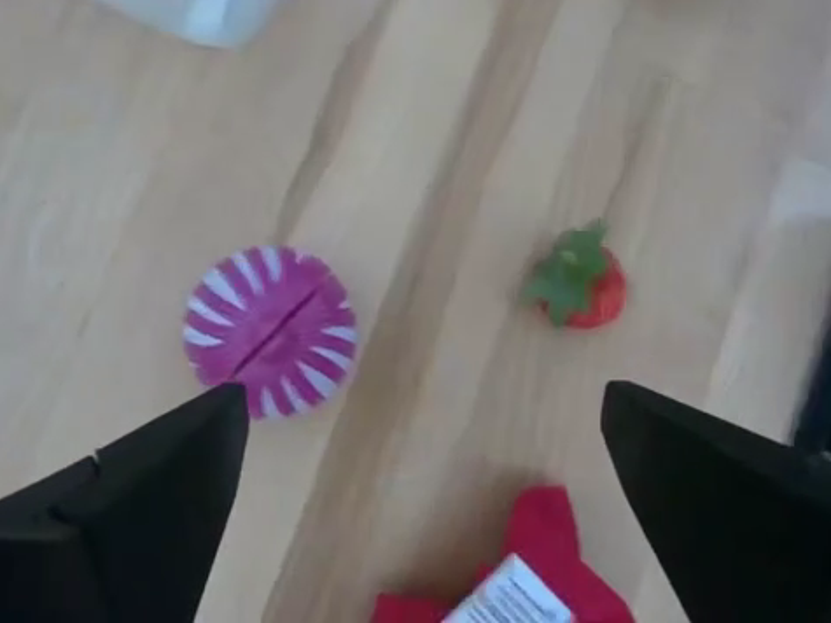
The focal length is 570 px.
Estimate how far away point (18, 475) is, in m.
0.19
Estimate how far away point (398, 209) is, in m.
0.21
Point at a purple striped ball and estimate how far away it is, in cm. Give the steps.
Position in the image: (268, 331)
Endpoints: (201, 281), (345, 377)
Apparent size = √((345 − 201)² + (377 − 281)²) = 173 px
Real size ≈ 5.4 cm
Distance = focal length × real size / apparent size = 570 × 5.4 / 173 = 17.8 cm
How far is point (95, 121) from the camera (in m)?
0.20
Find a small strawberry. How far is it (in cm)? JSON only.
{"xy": [581, 280], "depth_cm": 19.6}
